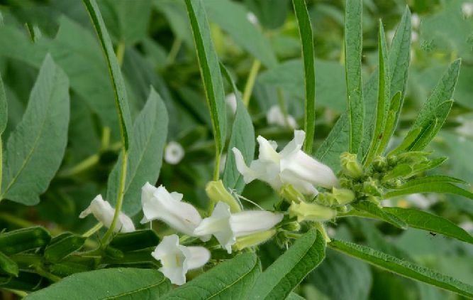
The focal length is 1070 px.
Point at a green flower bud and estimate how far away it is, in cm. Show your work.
Pixel: (310, 212)
Edges: (288, 210), (335, 214)
Span in the image = √((335 - 288)² + (214 - 210)²) = 47 px
Real span ≈ 1.4 cm
Distance from the camera = focal length × real span / span in the image = 1070 × 1.4 / 47 = 31.9 cm
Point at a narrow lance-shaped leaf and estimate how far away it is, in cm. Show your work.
Pixel: (381, 99)
Edges: (369, 164), (381, 22)
Span in the image = √((381 - 369)² + (164 - 22)²) = 143 px
Real span ≈ 4.6 cm
Distance from the camera = focal length × real span / span in the image = 1070 × 4.6 / 143 = 34.4 cm
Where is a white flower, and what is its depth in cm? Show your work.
Pixel: (286, 166)
Edges: (235, 156), (336, 177)
Span in the image = √((336 - 235)² + (177 - 156)²) = 103 px
Real span ≈ 3.2 cm
Distance from the camera = focal length × real span / span in the image = 1070 × 3.2 / 103 = 33.2 cm
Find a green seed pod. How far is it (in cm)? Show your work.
Pixel: (135, 240)
Edges: (110, 244), (158, 237)
Span in the image = √((158 - 110)² + (244 - 237)²) = 49 px
Real span ≈ 1.6 cm
Distance from the camera = focal length × real span / span in the image = 1070 × 1.6 / 49 = 34.9 cm
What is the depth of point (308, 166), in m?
0.34
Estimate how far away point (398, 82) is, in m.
0.38
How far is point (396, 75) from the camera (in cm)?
37.6
